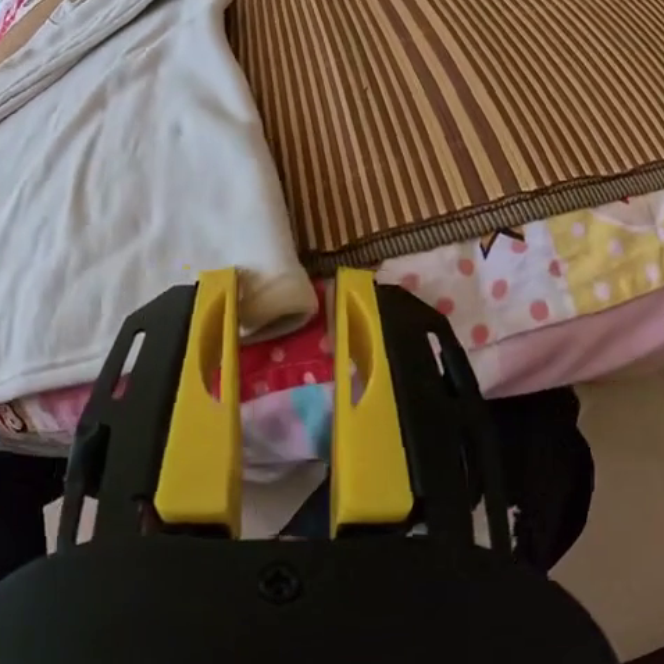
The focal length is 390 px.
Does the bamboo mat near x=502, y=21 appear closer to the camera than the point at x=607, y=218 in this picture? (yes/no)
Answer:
no
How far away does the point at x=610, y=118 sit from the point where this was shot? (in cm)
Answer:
13.9 centimetres
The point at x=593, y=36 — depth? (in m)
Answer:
0.147 metres
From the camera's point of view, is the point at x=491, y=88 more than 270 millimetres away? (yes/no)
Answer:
no
